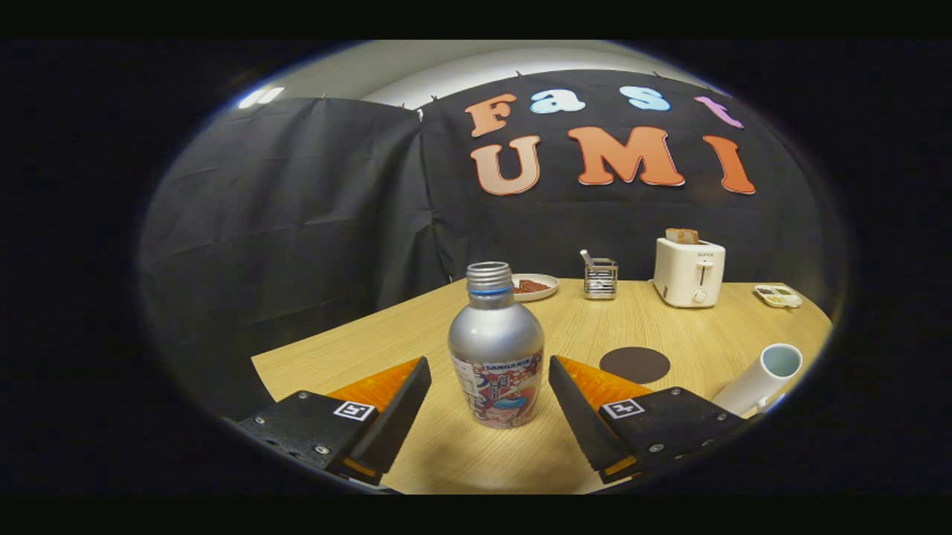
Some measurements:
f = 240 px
In the wrist camera's frame, what's the left/right, up/down and forward/back translation from the silver metal bottle at (496,349) to the white toaster at (689,270)? -> Right by 434 millimeters, then up by 71 millimeters, then forward by 230 millimeters
Looking at the gripper camera image, is the silver metal bottle wider than 40 millimeters? -> Yes
Does sliding the round dark coaster at (634,365) across to the silver metal bottle bring it closer to the camera or take it farther from the camera? -> Closer
To reach the white toaster in this image, which way should the round dark coaster at (634,365) go vertically? -> Up
Is it left or right that the round dark coaster at (634,365) needs to move in order to be horizontally centred in the image? -> Left
